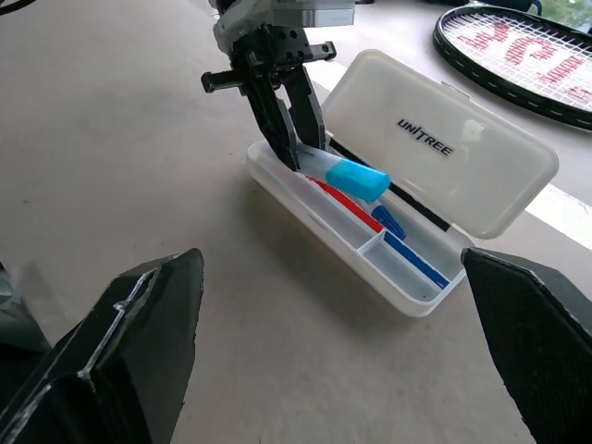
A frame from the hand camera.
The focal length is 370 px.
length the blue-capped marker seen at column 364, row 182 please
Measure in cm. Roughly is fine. 7 centimetres
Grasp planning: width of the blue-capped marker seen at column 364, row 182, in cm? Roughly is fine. 2 centimetres
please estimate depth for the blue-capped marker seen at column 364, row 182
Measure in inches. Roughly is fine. 10 inches
